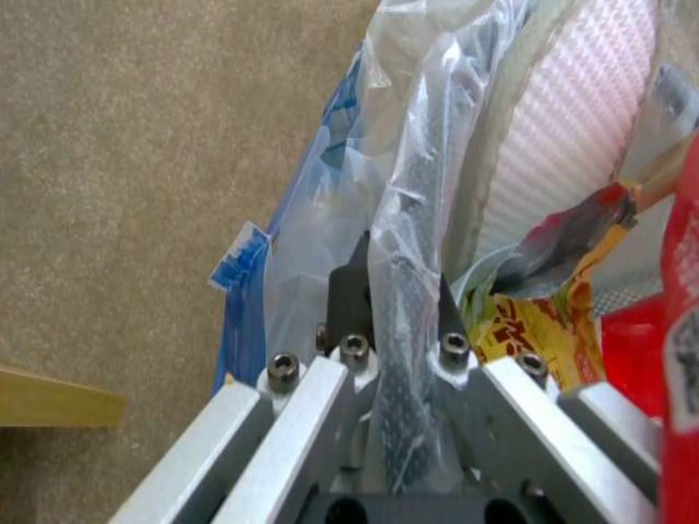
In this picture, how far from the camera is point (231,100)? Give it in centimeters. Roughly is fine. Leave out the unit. 51
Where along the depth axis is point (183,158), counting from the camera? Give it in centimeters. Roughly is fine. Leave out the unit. 48
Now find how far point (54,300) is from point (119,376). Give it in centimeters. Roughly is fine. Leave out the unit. 10
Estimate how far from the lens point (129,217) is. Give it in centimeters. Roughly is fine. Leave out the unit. 44
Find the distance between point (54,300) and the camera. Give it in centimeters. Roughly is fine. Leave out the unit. 40
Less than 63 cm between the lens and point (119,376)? yes
